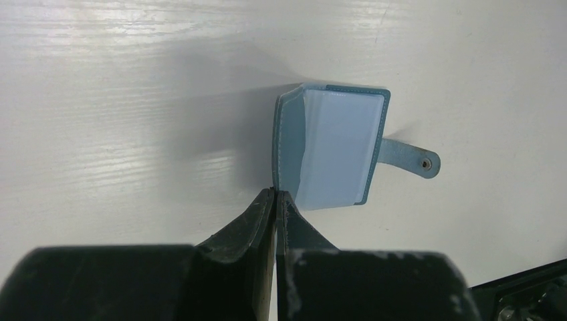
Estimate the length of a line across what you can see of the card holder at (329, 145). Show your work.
True span ~ 9.5 cm
Opposite edges: (356, 87), (356, 204)
Span in pixels = 204 - 87 = 117 px
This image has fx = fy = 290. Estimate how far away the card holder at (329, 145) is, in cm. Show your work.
Distance from the camera = focal length * true span / span in pixels = 290 * 9.5 / 117 = 23.5 cm
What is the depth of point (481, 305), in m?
0.387
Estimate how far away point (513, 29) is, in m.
0.253
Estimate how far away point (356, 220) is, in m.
0.275
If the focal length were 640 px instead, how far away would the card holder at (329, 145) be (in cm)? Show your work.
Distance from the camera = focal length * true span / span in pixels = 640 * 9.5 / 117 = 52.0 cm
